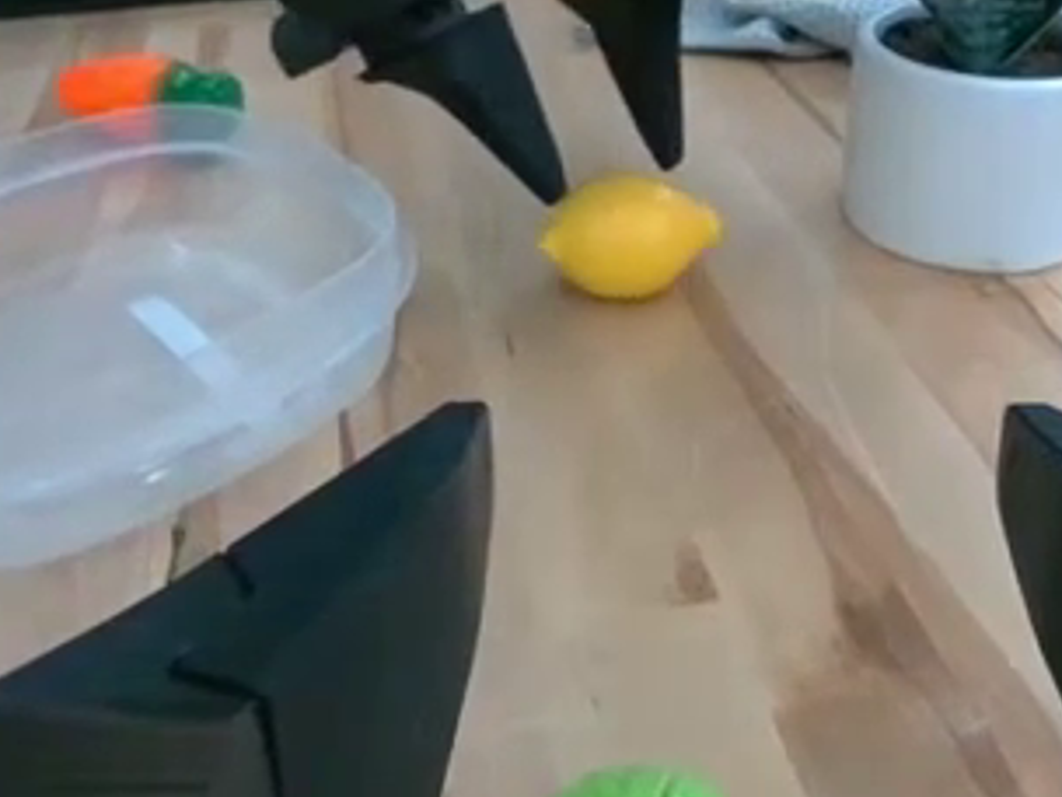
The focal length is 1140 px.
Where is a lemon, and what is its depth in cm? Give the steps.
Position in the image: (630, 235)
Edge pixels: (571, 284), (676, 186)
Apparent span = sqrt((676 - 571)**2 + (284 - 186)**2) = 144 px
Physical span ~ 4.8 cm
Depth = focal length * physical span / apparent span = 1140 * 4.8 / 144 = 38.0 cm
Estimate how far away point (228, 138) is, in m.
0.403
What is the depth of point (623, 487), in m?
0.318
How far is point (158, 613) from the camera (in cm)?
6.6
